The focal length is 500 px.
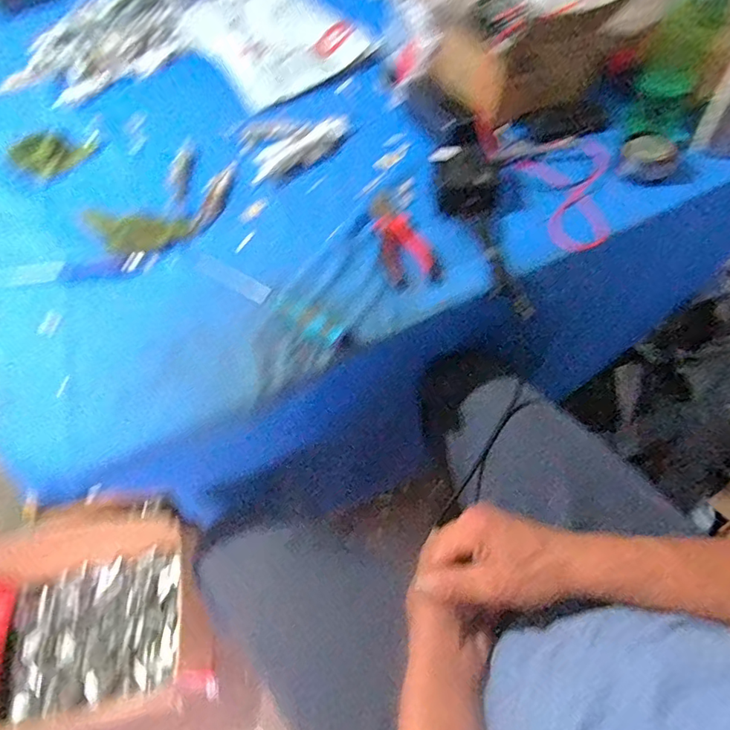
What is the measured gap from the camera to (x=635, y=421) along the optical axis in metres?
1.020

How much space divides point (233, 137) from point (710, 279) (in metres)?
0.843

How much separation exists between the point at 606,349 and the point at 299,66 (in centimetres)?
76.5

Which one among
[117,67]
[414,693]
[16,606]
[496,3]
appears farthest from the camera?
[16,606]

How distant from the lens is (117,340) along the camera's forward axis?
1.777 feet

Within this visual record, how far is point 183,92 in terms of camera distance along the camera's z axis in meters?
0.785

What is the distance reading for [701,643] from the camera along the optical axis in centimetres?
31.9

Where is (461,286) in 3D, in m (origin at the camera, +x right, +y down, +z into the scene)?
(0.105, -0.086, 0.542)

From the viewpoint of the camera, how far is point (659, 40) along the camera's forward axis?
2.061 feet

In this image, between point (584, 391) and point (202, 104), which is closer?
point (202, 104)

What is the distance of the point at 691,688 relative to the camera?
0.956 feet

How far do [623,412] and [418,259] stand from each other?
701 mm

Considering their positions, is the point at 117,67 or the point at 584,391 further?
the point at 584,391

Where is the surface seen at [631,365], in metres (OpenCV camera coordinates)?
(0.541, 0.001, 1.009)

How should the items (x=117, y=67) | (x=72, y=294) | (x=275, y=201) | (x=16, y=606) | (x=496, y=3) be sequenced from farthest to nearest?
(x=16, y=606) → (x=117, y=67) → (x=496, y=3) → (x=275, y=201) → (x=72, y=294)

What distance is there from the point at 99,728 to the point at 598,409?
1.094 metres

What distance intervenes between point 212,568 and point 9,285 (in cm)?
39.3

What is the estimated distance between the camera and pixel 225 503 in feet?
1.847

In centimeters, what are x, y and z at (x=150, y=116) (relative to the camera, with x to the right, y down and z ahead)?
(-33.1, -38.4, 76.7)

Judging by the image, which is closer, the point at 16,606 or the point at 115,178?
the point at 115,178

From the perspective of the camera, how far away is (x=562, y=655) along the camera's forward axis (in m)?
0.347

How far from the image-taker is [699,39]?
23.41 inches

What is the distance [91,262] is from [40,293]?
64 millimetres
